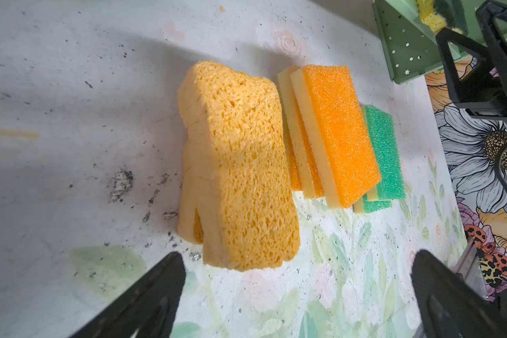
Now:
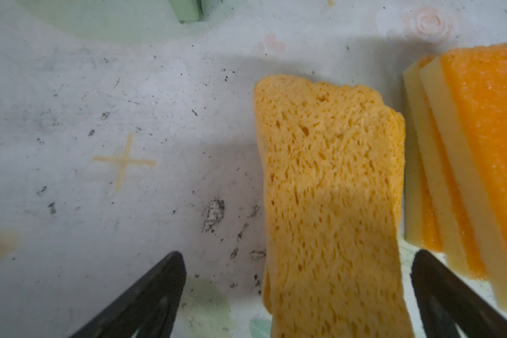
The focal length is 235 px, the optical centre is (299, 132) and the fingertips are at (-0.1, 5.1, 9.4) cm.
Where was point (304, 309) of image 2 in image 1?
[240, 215]
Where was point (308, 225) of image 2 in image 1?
[238, 164]
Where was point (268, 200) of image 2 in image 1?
[213, 148]
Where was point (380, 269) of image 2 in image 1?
[280, 185]
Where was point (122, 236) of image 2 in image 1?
out of view
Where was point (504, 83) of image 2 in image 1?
[330, 88]
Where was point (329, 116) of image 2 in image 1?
[245, 95]
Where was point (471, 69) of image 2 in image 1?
[317, 77]
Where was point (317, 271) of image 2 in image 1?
[245, 192]
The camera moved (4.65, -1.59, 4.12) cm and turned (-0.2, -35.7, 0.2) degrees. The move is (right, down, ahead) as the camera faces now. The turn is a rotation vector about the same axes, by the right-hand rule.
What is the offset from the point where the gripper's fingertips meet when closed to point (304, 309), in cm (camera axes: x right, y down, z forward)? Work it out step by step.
In image 1: (240, 215)
Lens distortion: small
Without the rotation = (240, 215) rotated by (0.2, 35.7, -0.2) degrees = (392, 218)
Disparity in y = 218 - 309 = -91 px
Pixels from centre = 218 - 132 = 86 px
Depth = (focal length × move down - pixels from centre × move ahead) / disparity = (235 × (-1.59) - 86 × 4.12) / (-91) = (-373.65 - 354.32) / (-91) = -727.97 / (-91) = 8.0 cm
Right of the camera ≈ 0.2 cm
Down from the camera ≈ 5.6 cm
Offset = (right, down, depth) - fingertips = (0.2, 5.6, 8.0) - (-0.1, 5.1, 9.4) = (0.3, 0.5, -1.4) cm
Between the fingers? yes
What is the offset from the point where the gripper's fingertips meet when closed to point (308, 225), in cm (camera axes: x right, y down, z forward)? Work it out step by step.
In image 1: (238, 164)
Lens distortion: small
Without the rotation = (238, 164) rotated by (0.2, 35.7, -0.2) degrees = (390, 164)
Disparity in x = 390 - 308 = 82 px
Pixels from centre = 390 - 299 = 91 px
Depth = (focal length × move right - pixels from centre × move ahead) / disparity = (235 × 4.65 - 91 × 4.12) / 82 = (1092.75 - 374.92) / 82 = 717.83 / 82 = 8.8 cm
Right of the camera ≈ 0.3 cm
Down from the camera ≈ 3.2 cm
Offset = (right, down, depth) - fingertips = (0.3, 3.2, 8.8) - (-0.1, 5.1, 9.4) = (0.4, -1.9, -0.6) cm
Between the fingers? no
